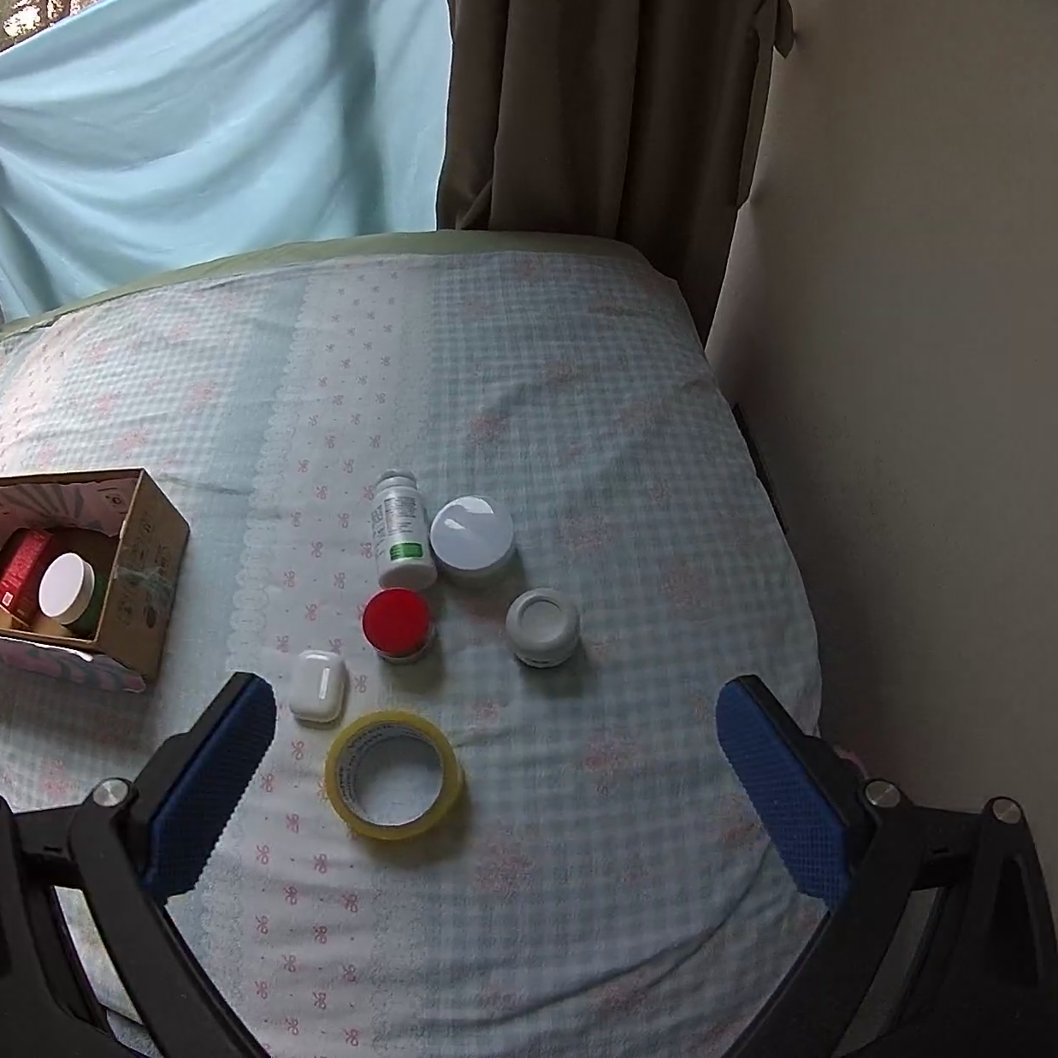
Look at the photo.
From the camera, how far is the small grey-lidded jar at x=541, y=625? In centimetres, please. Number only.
37.5
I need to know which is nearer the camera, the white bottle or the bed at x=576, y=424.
white bottle
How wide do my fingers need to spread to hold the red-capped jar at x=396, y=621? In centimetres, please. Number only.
5.4
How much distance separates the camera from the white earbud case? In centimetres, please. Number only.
38.1
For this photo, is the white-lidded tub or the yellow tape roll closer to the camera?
yellow tape roll
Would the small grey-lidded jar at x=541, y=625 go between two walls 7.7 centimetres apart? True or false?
true
